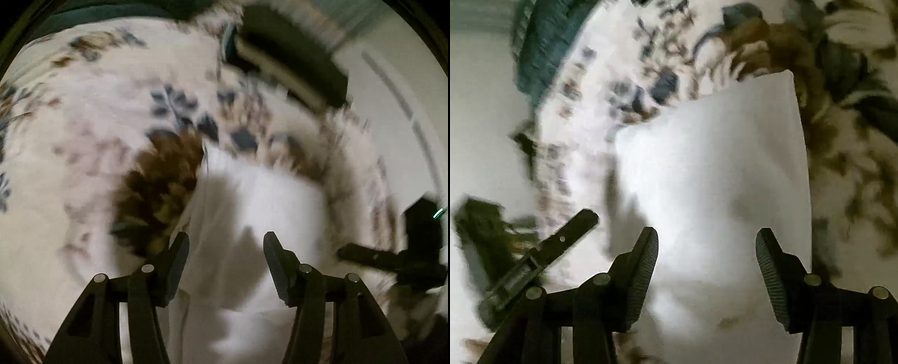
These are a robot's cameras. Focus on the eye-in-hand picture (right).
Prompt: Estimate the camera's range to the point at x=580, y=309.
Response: 6.8 cm

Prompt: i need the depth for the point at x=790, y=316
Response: 5.9 cm

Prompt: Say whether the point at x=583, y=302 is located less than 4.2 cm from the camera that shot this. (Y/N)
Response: N

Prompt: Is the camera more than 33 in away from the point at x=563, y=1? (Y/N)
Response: N

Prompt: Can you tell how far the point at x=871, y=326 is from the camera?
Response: 4.2 cm

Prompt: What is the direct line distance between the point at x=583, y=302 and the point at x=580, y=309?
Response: 0.3 cm

